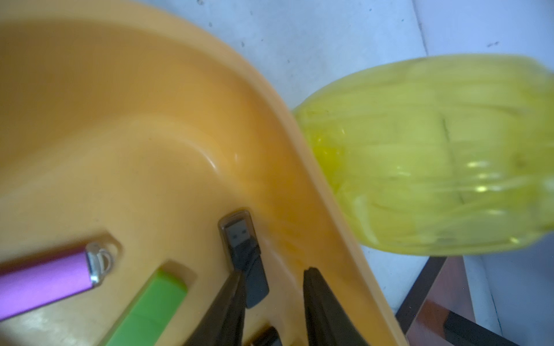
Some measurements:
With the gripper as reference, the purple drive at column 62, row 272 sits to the left.
